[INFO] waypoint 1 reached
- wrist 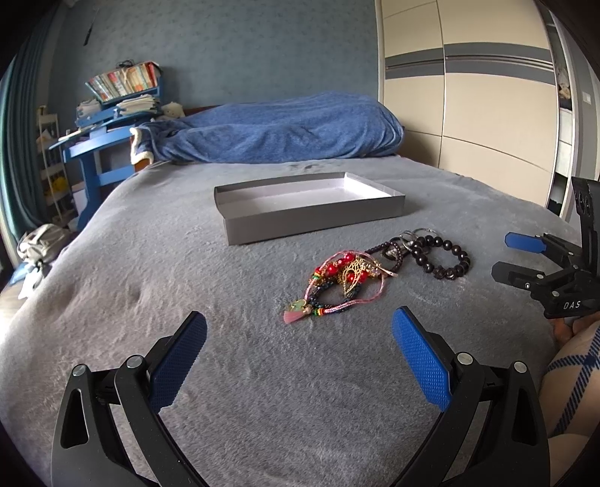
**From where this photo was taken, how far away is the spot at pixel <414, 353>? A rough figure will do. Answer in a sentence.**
The spot at pixel <414, 353> has a depth from the camera of 0.08 metres.

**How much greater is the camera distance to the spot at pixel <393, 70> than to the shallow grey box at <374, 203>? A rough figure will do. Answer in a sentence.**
The depth gap between the shallow grey box at <374, 203> and the farther spot at pixel <393, 70> is 1.20 metres.

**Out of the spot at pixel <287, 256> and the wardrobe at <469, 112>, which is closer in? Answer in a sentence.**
From the camera's viewpoint, the closer of the spot at pixel <287, 256> and the wardrobe at <469, 112> is the spot at pixel <287, 256>.

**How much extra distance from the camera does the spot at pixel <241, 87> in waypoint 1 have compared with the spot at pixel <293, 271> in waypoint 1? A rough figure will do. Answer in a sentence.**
Along the optical axis, the spot at pixel <241, 87> in waypoint 1 is offset behind the spot at pixel <293, 271> in waypoint 1 by 1.22 metres.

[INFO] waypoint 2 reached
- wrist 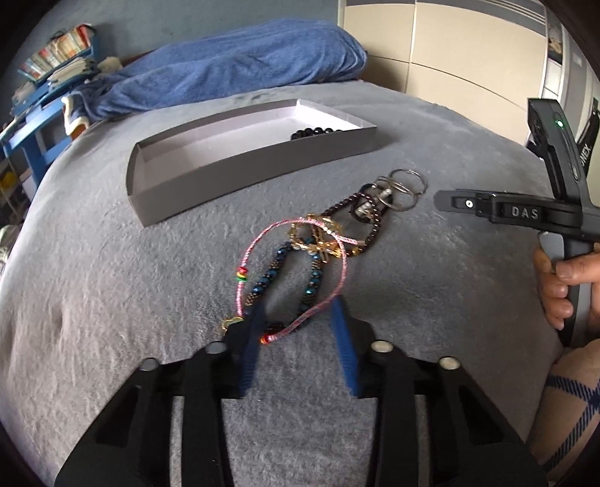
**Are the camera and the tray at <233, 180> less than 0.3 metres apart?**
Yes

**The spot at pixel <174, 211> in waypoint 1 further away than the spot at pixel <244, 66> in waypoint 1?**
No

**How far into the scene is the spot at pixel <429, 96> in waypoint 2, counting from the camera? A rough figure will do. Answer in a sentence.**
The camera is separated from the spot at pixel <429, 96> in waypoint 2 by 1.07 metres.

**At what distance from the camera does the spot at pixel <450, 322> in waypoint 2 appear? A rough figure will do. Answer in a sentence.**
From where the picture was taken, the spot at pixel <450, 322> in waypoint 2 is about 0.12 metres away.

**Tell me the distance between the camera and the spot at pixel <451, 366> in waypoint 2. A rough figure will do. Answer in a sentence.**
Seen from the camera, the spot at pixel <451, 366> in waypoint 2 lies at a depth of 0.06 metres.

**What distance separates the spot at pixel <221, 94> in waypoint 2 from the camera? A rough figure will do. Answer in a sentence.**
The spot at pixel <221, 94> in waypoint 2 sits 0.73 metres from the camera.

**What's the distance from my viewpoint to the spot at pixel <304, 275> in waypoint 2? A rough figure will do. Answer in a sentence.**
The camera sees the spot at pixel <304, 275> in waypoint 2 at a depth of 0.15 metres.

